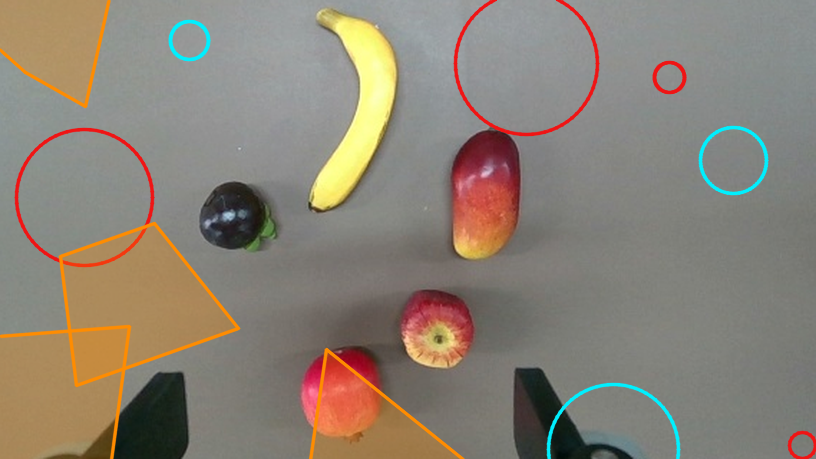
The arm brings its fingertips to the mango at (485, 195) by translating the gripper 3.8 in right, 0.5 in up and 13.1 in forward.
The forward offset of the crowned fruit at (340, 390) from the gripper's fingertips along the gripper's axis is 12.8 in.
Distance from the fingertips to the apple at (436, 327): 13.7 in.
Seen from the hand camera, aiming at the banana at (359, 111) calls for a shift up.
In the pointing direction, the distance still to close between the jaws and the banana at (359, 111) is 13.9 in.
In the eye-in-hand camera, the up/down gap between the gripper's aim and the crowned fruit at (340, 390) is 6.5 in down.
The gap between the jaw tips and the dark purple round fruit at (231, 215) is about 14.0 in.
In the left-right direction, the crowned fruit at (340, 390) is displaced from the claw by 1.3 in left.
